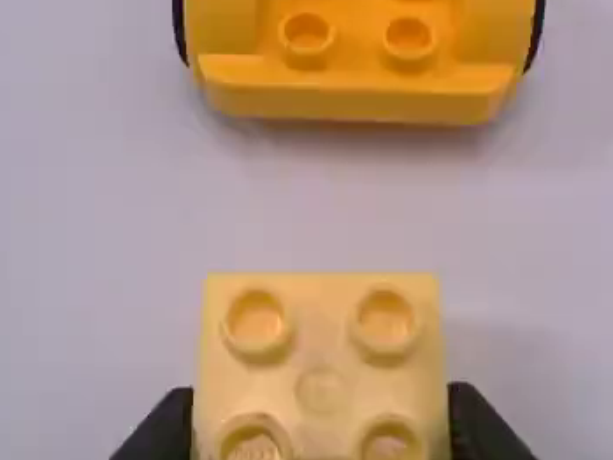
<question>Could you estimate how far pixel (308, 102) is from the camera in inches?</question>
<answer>It's 4.5 in away.</answer>
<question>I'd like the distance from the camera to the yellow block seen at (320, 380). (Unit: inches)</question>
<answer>About 3.6 in.</answer>
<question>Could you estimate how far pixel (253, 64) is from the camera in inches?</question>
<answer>The camera is 4.4 in from pixel (253, 64).</answer>
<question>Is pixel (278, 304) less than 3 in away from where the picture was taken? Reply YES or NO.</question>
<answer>NO</answer>
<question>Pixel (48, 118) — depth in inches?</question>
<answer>Looks like 5.1 in.</answer>
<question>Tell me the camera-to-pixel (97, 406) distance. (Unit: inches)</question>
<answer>Estimated at 4.3 in.</answer>
